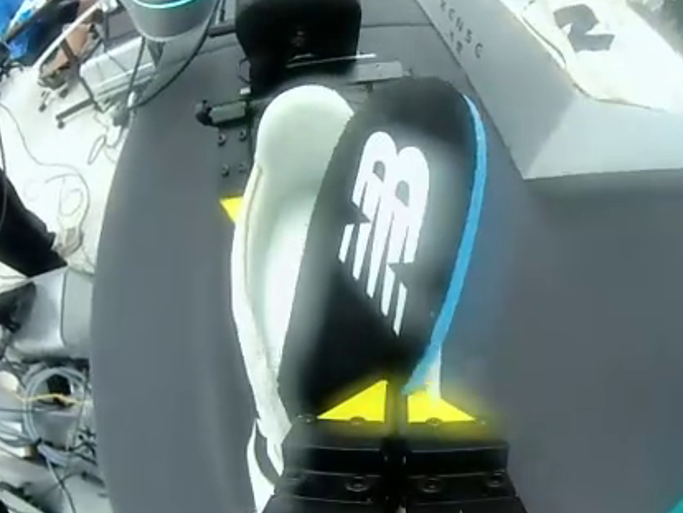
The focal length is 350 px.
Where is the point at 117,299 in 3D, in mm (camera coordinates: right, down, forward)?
(-184, 34, 240)

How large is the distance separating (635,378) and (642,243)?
0.13 m

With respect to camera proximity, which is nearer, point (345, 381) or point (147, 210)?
point (345, 381)

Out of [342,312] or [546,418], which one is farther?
[546,418]

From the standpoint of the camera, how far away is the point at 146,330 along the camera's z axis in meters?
0.23

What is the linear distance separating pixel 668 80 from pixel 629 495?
1.514 feet

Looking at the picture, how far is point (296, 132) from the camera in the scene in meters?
0.15

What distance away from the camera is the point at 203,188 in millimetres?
274

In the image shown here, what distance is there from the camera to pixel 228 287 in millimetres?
238

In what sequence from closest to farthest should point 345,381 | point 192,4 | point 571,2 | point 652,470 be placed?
point 345,381, point 652,470, point 192,4, point 571,2

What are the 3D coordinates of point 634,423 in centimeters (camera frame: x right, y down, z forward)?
(21.5, 13.0, 17.1)

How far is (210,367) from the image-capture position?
0.709ft

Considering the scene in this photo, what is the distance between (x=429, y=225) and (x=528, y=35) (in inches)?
8.77

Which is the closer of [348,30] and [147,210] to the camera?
[348,30]

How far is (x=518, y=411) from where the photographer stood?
189mm

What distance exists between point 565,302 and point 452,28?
312 millimetres

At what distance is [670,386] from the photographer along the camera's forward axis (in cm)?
17.5

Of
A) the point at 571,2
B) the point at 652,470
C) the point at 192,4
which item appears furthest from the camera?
the point at 571,2

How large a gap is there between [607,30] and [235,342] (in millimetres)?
501

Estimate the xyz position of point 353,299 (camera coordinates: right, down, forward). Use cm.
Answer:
(0.4, 1.3, 10.9)

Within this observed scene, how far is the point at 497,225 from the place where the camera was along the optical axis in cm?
24.4

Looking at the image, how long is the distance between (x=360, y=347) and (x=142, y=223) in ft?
0.81

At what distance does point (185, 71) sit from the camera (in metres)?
0.35
